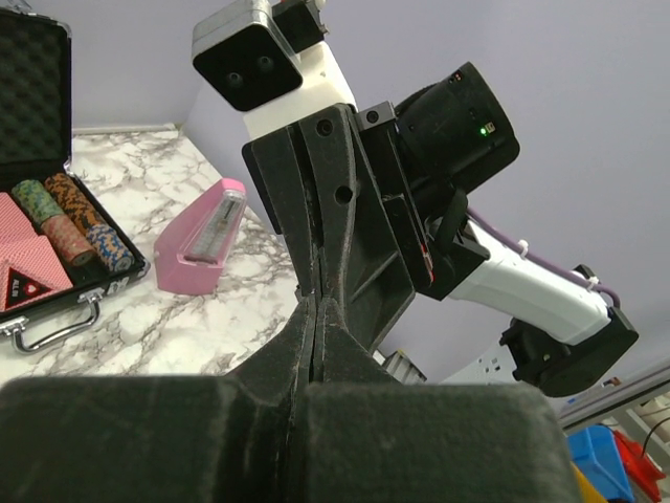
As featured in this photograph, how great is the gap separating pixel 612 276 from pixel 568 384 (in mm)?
349

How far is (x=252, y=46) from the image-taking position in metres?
0.184

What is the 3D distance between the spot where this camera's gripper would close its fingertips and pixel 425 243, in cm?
9.1

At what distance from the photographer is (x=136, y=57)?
2.425 feet

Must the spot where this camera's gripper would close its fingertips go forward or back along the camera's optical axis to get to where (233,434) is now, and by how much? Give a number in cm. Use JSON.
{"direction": "back", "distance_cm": 10.8}

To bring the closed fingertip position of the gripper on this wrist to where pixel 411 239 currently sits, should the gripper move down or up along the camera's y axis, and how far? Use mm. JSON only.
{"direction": "up", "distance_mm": 27}

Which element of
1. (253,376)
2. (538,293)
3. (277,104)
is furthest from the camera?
(538,293)

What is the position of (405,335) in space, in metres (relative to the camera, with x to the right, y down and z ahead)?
(0.152, 0.178, 0.921)

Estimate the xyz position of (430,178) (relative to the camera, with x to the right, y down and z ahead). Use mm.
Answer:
(63, -53, 279)

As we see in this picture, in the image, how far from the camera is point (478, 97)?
0.827 feet

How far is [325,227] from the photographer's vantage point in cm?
17.8

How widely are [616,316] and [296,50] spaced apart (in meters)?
0.386

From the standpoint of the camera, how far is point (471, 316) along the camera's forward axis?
83.4 centimetres

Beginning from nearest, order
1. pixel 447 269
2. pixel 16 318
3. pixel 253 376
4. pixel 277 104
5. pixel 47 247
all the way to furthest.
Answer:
pixel 253 376
pixel 277 104
pixel 447 269
pixel 16 318
pixel 47 247

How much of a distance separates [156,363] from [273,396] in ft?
1.892

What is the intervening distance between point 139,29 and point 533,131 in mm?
692

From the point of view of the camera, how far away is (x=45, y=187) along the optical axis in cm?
59.5

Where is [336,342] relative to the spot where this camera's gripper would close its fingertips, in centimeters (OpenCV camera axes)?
(0.6, 0.2, -5.0)

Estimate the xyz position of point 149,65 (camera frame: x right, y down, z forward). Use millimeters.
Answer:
(-360, -364, 774)

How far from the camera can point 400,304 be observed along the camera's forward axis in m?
0.198

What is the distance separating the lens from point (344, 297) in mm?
163

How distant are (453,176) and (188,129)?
0.886 metres

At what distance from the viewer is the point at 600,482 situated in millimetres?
948

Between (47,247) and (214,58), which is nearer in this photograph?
(214,58)

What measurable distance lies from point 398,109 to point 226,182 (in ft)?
1.236

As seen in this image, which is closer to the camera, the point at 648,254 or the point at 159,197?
the point at 648,254

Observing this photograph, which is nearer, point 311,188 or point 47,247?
point 311,188
